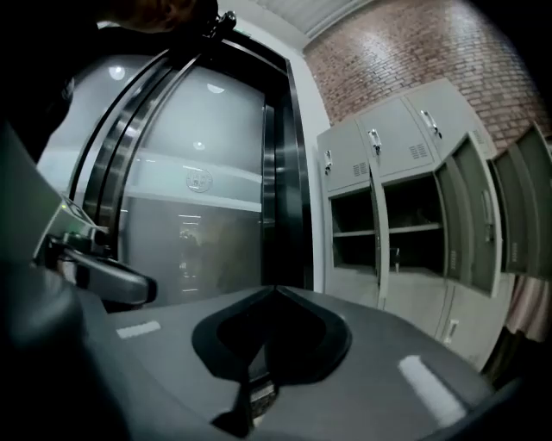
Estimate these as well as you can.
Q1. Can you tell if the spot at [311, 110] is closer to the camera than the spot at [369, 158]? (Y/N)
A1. N

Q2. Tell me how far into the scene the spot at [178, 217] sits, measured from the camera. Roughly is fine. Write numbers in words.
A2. Twenty inches

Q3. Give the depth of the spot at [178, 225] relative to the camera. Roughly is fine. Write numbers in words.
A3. Twenty inches

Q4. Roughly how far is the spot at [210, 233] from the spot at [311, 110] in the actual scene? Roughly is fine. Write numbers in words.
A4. Fifty-one inches

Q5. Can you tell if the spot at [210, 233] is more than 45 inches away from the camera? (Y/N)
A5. N

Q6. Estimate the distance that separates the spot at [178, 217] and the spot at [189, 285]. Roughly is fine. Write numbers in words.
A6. Twelve inches

